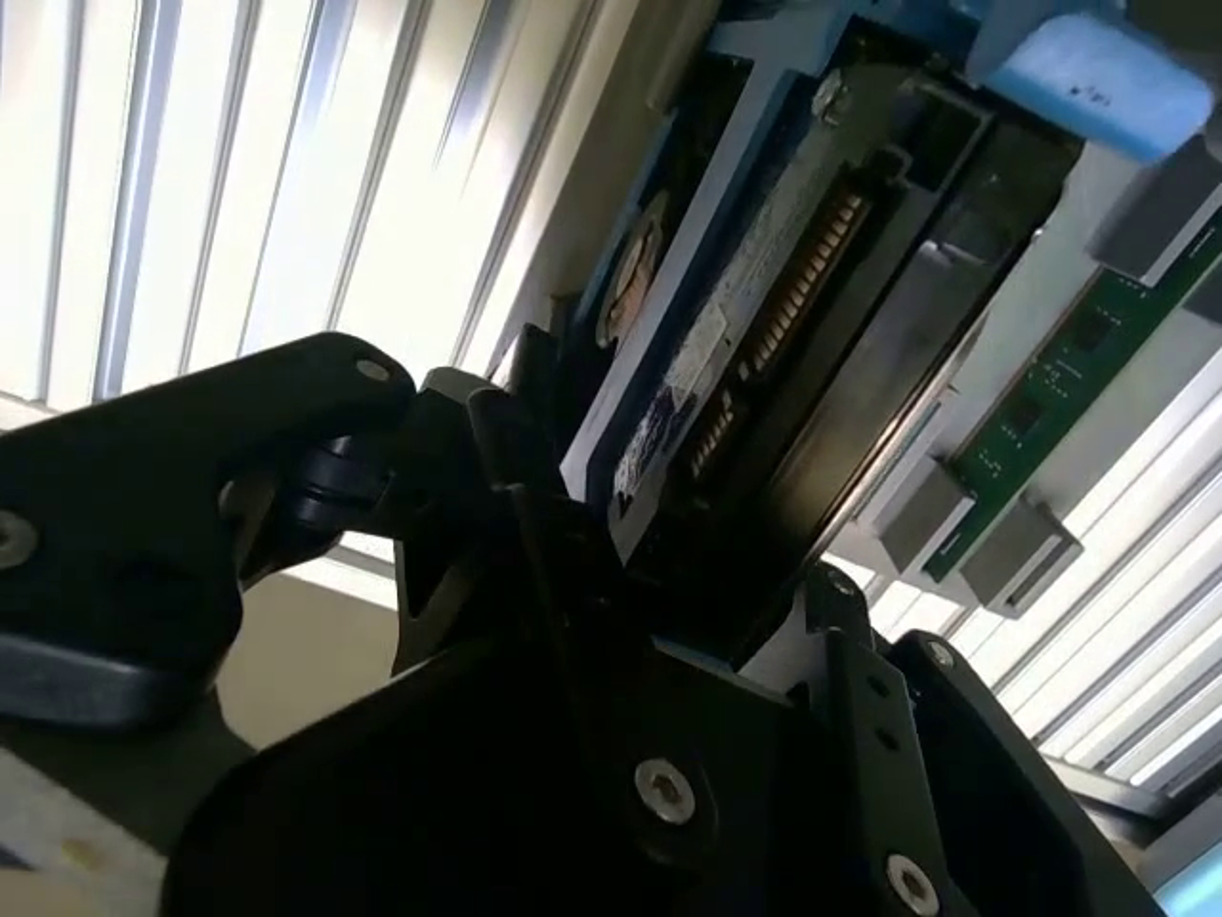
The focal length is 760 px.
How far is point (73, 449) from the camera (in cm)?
7.4
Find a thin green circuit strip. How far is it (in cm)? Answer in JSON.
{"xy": [1117, 314], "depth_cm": 21.2}
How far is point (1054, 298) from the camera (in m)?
0.224
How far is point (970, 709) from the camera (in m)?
0.102
